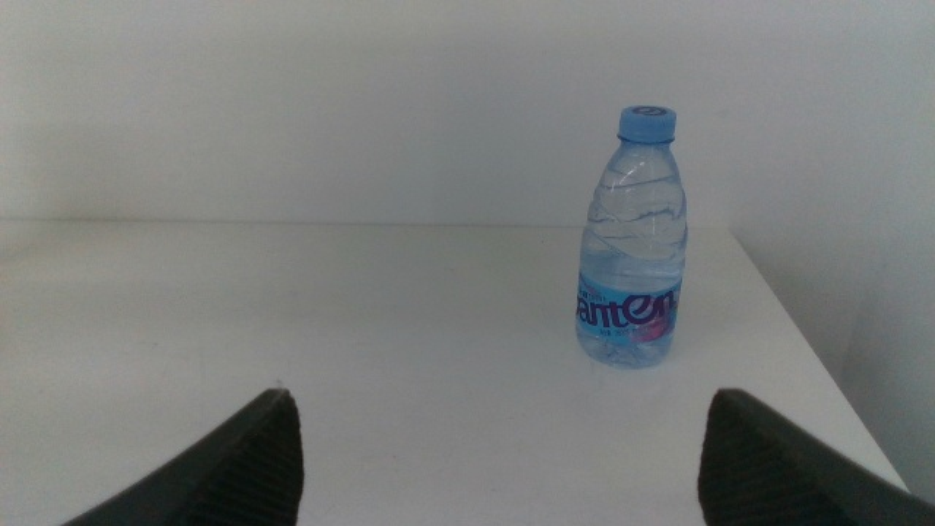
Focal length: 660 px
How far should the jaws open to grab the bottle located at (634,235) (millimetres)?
63 mm

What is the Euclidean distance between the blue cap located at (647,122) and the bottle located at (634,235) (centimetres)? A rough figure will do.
7 cm

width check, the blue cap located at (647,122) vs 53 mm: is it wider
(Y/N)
N

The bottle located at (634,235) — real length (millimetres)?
169 mm

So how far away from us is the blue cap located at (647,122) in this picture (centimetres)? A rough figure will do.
38 cm

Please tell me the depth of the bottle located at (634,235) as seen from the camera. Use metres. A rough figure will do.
0.40 m

